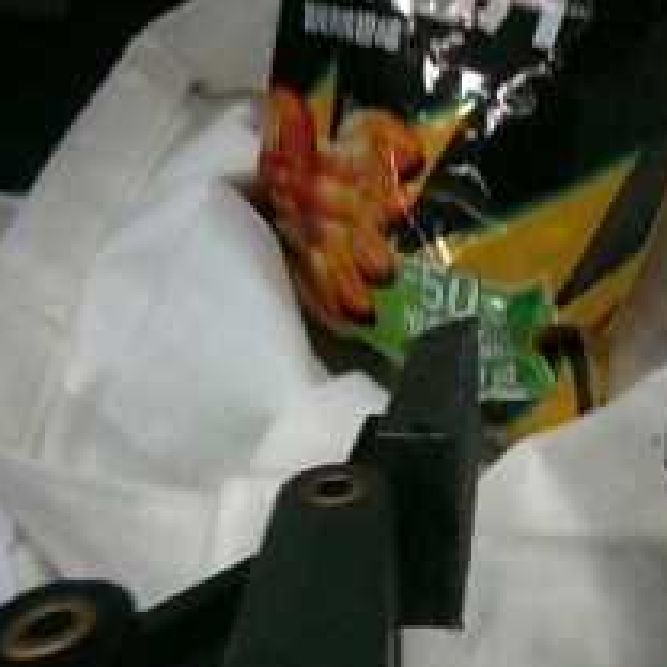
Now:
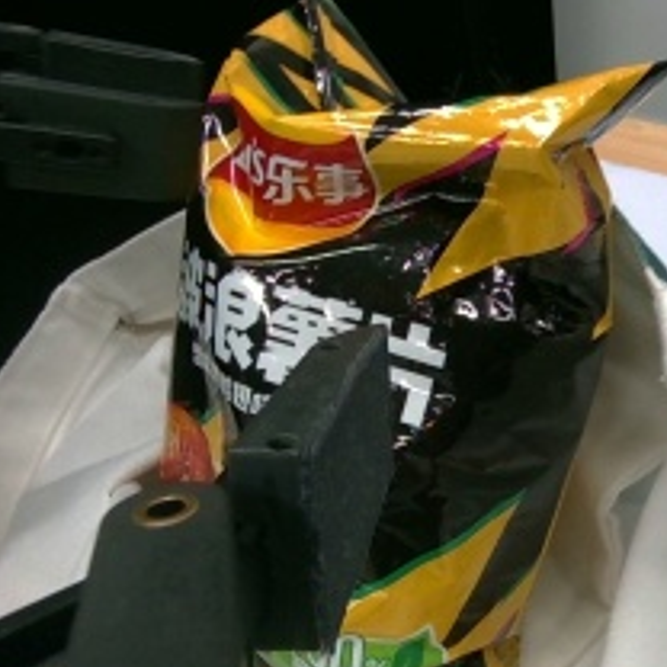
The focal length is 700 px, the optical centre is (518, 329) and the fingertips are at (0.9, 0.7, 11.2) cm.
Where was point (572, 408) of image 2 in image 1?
out of view
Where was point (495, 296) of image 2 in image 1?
out of view
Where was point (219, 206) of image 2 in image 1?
out of view
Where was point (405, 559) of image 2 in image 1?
[529, 194]
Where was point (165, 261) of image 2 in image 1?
[248, 11]
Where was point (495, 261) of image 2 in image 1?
out of view
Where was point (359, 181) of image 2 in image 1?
out of view
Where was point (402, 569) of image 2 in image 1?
[524, 204]
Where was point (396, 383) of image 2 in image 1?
[530, 5]
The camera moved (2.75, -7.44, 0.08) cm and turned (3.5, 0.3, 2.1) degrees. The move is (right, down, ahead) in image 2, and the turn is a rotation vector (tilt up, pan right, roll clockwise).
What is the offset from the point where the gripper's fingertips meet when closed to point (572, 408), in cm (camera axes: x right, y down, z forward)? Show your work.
In image 1: out of view, so can't triangulate
Depth: about 17.2 cm
Right of the camera = (x - centre x) * depth / focal length = (572 - 518) * 17.2 / 700 = 1.3 cm
Down from the camera = (y - centre y) * depth / focal length = (408 - 329) * 17.2 / 700 = 1.9 cm
From the fingertips = (right, down, depth) - fingertips = (1.3, 1.9, 17.2) - (0.9, 0.7, 11.2) = (0.4, 1.2, 6.0) cm
Would the fingertips close on that exact spot? no
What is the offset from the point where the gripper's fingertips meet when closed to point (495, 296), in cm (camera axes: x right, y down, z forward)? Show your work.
In image 1: out of view, so can't triangulate
Depth: about 15.4 cm
Right of the camera = (x - centre x) * depth / focal length = (495 - 518) * 15.4 / 700 = -0.5 cm
Down from the camera = (y - centre y) * depth / focal length = (296 - 329) * 15.4 / 700 = -0.7 cm
From the fingertips = (right, down, depth) - fingertips = (-0.5, -0.7, 15.4) - (0.9, 0.7, 11.2) = (-1.4, -1.4, 4.2) cm
Would the fingertips close on that exact spot? no
